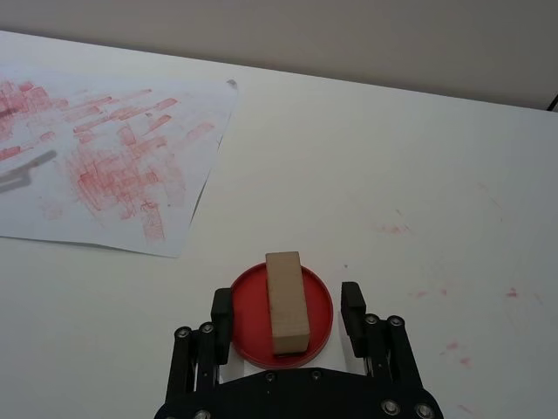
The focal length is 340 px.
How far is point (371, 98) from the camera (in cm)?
34.0
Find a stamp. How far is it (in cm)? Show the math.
Position in the image: (286, 288)
Edges: (282, 252), (293, 354)
Apparent size = sqrt((293 - 282)^2 + (354 - 252)^2) = 103 px
Physical size: about 5.0 cm
Distance = focal length * physical size / apparent size = 340 * 5.0 / 103 = 16.5 cm
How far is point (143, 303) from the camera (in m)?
0.213
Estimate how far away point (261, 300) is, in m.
0.189
